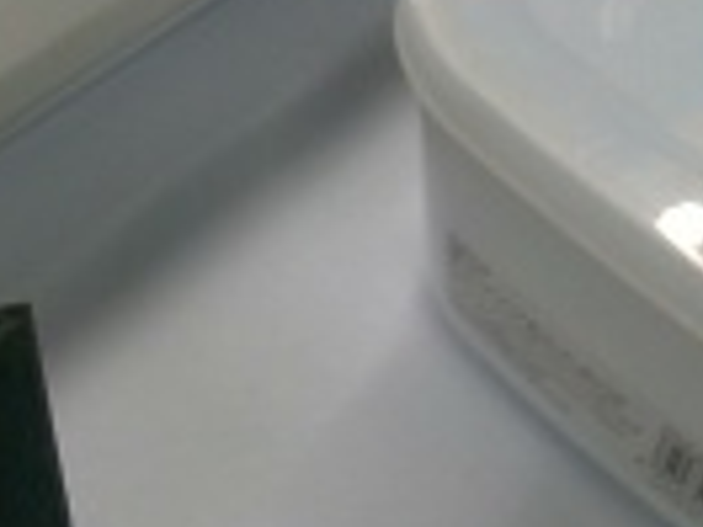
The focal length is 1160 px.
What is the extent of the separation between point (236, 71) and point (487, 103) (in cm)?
10.2

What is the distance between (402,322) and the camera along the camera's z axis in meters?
0.194

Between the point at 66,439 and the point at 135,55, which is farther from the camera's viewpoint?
the point at 135,55

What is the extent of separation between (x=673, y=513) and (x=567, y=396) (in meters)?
0.024

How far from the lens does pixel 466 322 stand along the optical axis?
18.4 centimetres

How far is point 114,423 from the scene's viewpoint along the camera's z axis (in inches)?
7.27

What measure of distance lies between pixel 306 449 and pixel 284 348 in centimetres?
1.9

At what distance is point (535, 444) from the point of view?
17.9 cm

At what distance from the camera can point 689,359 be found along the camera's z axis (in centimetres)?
13.7

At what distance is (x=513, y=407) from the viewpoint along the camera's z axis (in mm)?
183

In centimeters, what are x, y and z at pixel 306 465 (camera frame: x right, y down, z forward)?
(-0.7, 3.1, 17.9)

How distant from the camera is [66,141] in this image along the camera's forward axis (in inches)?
8.70

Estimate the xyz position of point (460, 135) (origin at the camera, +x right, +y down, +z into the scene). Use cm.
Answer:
(1.4, -1.5, 14.4)

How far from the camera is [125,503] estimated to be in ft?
0.577

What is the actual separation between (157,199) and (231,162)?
1.5 centimetres

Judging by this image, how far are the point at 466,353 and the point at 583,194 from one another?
64 mm

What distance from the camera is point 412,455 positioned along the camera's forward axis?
0.179 metres

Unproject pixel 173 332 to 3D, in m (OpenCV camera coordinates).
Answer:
(-0.029, 0.012, 0.195)
